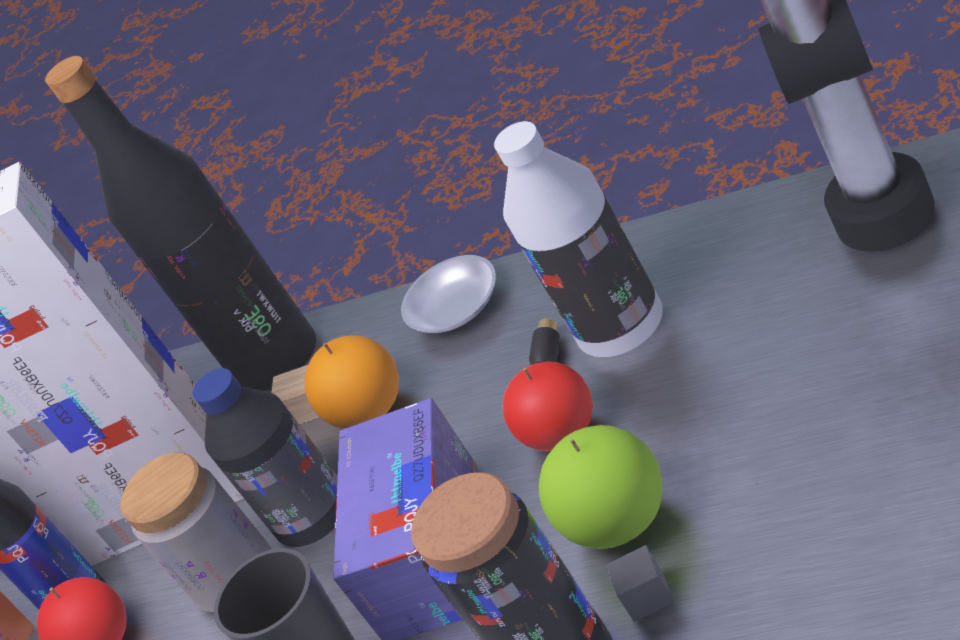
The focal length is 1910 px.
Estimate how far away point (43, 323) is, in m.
1.287
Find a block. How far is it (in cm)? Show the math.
Position in the image: (639, 583)
Edges: (625, 555), (653, 612)
Size in pixels = sqrt((653 - 625)^2 + (612 - 555)^2) = 64 px
Real size: about 3.8 cm
Depth = focal length * real size / size in pixels = 1910 * 3.8 / 64 = 113.4 cm
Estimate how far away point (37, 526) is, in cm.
134.6
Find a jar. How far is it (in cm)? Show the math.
Position in the image: (189, 525)
Edges: (155, 558), (228, 495)
Size in pixels = sqrt((228 - 155)^2 + (558 - 495)^2) = 96 px
Real size: about 6.5 cm
Depth = focal length * real size / size in pixels = 1910 * 6.5 / 96 = 129.3 cm
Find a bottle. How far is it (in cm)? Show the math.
Position in the image: (188, 239)
Edges: (60, 62), (282, 373)
Size in pixels = sqrt((282 - 60)^2 + (373 - 62)^2) = 382 px
Real size: about 29.8 cm
Depth = focal length * real size / size in pixels = 1910 * 29.8 / 382 = 149.0 cm
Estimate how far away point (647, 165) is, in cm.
296.4
